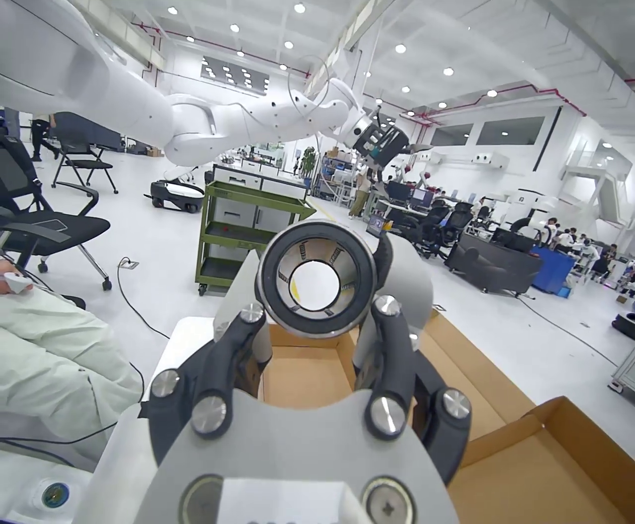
**Given the surface at (514,97) and the surface at (125,229), return the one farther from the camera.**
the surface at (514,97)

**0.92 m: is the surface at (215,185) farther than that from the camera? Reply YES or NO.**
YES

**How far back from the lens is the surface at (130,27), in metres?**
5.44 m

**The surface at (172,159): more than 1 m from the lens or not? Reply YES or NO.**
NO

**which one closer to camera, the surface at (499,387) or the surface at (455,121)?**
the surface at (499,387)

**Estimate the distance that separates the surface at (215,185) and the surface at (499,387). Measure in metres.**
1.76 m

